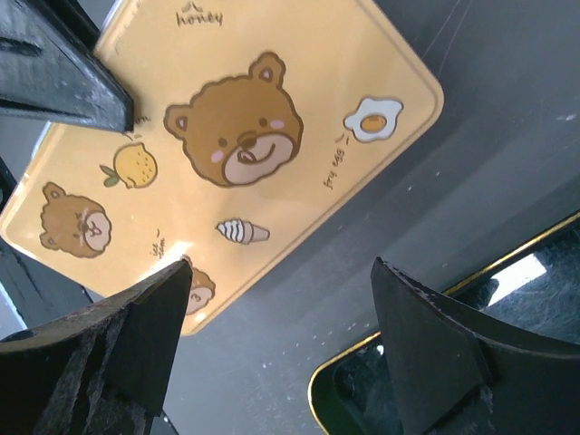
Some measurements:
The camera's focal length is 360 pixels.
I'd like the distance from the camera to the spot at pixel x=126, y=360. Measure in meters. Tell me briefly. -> Close to 0.089 m.
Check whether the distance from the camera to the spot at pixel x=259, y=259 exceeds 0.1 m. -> Yes
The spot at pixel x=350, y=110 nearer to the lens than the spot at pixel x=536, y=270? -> Yes
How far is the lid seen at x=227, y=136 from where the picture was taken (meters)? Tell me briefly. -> Maybe 0.144 m.
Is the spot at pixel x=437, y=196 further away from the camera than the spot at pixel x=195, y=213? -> Yes
